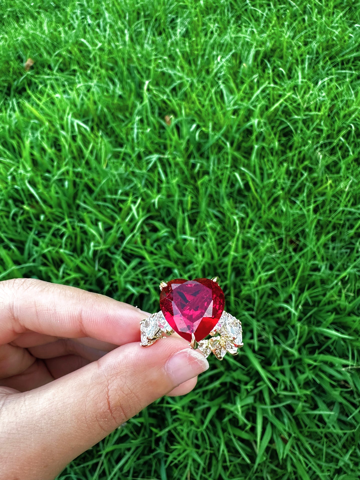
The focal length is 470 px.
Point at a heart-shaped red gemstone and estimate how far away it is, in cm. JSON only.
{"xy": [192, 306], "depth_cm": 10.6}
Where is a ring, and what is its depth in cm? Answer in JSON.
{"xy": [194, 317], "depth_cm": 10.6}
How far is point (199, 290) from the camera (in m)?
0.106
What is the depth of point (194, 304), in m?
0.106
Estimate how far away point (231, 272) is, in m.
0.147
